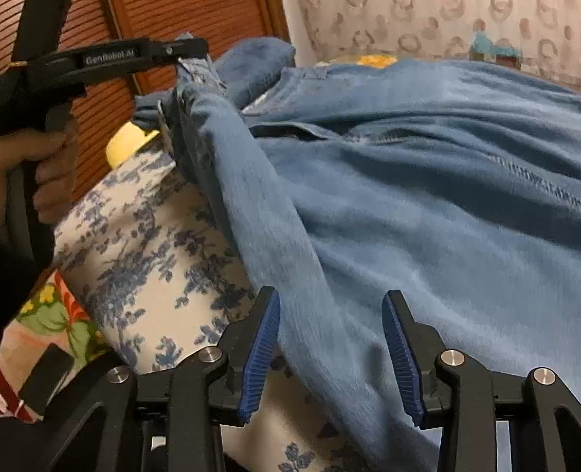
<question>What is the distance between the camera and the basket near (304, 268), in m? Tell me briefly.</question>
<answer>I can't find the basket in this picture.</answer>
<question>what is distance between point (383, 188) and the bed near (153, 254)
[m] Use a full sentence.</question>
<answer>distance from point (383, 188) to the bed near (153, 254) is roughly 0.189 m</answer>
